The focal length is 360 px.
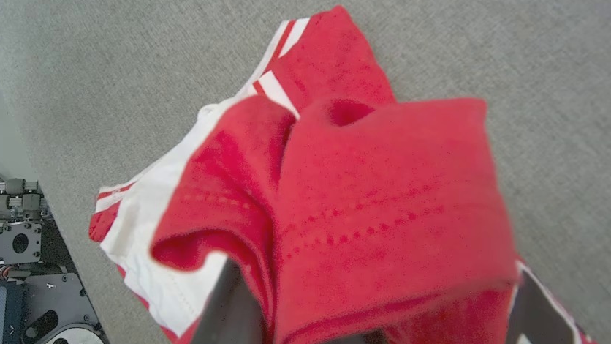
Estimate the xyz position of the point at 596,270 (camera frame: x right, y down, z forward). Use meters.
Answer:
(0.118, 0.040, 0.150)

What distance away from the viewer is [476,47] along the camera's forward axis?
17.7 centimetres

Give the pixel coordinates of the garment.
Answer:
[385,203]

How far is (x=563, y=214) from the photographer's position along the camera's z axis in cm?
15.6

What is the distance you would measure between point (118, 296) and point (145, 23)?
6.61 inches

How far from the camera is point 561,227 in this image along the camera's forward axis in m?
0.155

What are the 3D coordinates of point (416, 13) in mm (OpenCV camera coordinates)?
(56, -81, 185)

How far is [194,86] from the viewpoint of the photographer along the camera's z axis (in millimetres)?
202

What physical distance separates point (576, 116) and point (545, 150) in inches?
0.84

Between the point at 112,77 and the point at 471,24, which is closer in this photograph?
the point at 471,24

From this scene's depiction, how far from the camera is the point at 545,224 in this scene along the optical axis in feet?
0.513

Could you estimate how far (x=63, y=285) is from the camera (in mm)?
436

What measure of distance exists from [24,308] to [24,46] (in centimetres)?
38.2

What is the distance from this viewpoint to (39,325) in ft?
1.450

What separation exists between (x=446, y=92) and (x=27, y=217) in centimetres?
50.7

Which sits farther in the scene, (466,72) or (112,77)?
(112,77)

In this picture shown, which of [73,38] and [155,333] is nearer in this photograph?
[155,333]

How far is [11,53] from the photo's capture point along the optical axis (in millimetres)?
254
